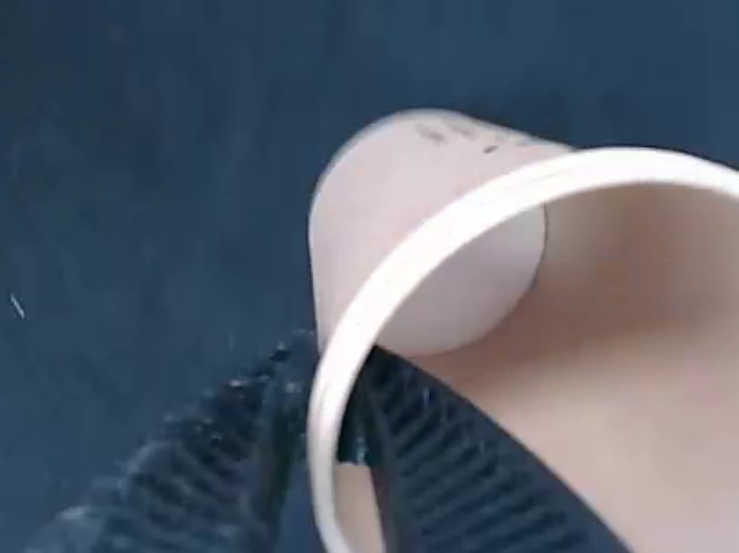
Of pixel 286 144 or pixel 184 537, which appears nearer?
pixel 184 537

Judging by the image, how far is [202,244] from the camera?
0.213m

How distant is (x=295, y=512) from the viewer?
0.755 feet

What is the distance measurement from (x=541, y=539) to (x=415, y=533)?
14mm

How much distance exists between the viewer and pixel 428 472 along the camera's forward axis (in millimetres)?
105

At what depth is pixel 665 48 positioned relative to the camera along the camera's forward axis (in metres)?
0.244

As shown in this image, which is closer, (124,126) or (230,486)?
(230,486)

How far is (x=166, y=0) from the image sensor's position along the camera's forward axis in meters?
0.201

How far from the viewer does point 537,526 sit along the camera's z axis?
0.310 feet

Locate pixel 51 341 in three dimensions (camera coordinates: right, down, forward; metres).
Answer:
(-0.078, 0.016, 0.206)

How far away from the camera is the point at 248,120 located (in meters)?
0.211

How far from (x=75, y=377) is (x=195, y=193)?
0.055m

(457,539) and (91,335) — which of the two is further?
(91,335)

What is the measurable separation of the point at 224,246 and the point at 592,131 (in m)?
0.112

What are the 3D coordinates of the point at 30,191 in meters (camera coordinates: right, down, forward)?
(-0.081, -0.020, 0.199)

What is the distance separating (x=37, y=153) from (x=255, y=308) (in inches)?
2.58

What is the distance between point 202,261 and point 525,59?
10.5cm

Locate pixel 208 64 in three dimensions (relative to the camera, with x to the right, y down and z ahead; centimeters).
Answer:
(-4.0, -5.3, 20.6)

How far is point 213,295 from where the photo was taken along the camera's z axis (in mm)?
216

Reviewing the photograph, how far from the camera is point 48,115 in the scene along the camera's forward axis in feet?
0.648

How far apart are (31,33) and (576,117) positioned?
0.481 feet
